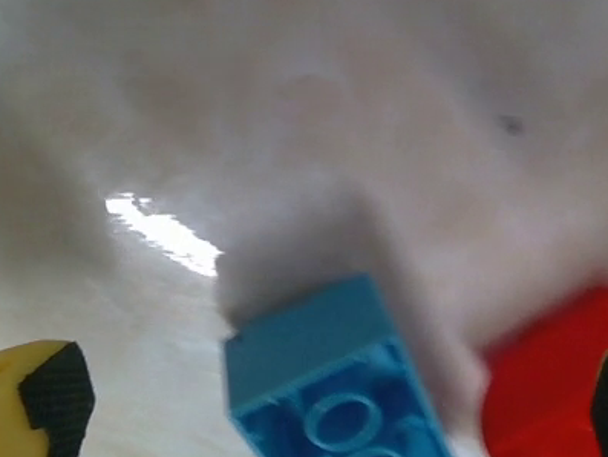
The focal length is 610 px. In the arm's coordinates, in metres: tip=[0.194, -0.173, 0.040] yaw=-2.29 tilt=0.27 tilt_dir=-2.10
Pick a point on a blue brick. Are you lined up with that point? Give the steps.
Blue brick: pixel (342, 433)
Where the gripper would land: (323, 330)
Gap right in the picture ≈ 0.003 m
Gap up in the picture ≈ -0.024 m
Picture right, in the arm's axes = (cos(yaw), sin(yaw)) = (cos(-2.29), sin(-2.29)) = (-0.659, -0.752)
Picture up, in the arm's axes = (-sin(yaw), cos(yaw)) = (0.752, -0.659)
Move = gap right · picture right + gap up · picture up = 0.003 · (-0.659, -0.752) + (-0.024) · (0.752, -0.659) = (-0.020, 0.014) m
New position = tip + move = (0.194, -0.173) + (-0.020, 0.014) = (0.174, -0.159) m
Distance to move = √((-0.020)² + 0.014²) = 0.024 m
Lined up (within 0.02 m)? 0.024 ≥ 0.02, so no
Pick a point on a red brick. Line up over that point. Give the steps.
Red brick: pixel (575, 371)
Where the gripper would land: (323, 330)
Gap right in the picture ≈ 0.054 m
Gap up in the picture ≈ -0.022 m
Picture right, in the arm's axes = (cos(yaw), sin(yaw)) = (cos(-2.29), sin(-2.29)) = (-0.659, -0.752)
Picture up, in the arm's axes = (-sin(yaw), cos(yaw)) = (0.752, -0.659)
Move = gap right · picture right + gap up · picture up = 0.054 · (-0.659, -0.752) + (-0.022) · (0.752, -0.659) = (-0.052, -0.026) m
New position = tip + move = (0.194, -0.173) + (-0.052, -0.026) = (0.142, -0.199) m
Distance to move = √((-0.052)² + (-0.026)²) = 0.058 m
Already lined up (within 0.02 m)? 0.058 ≥ 0.02, so no
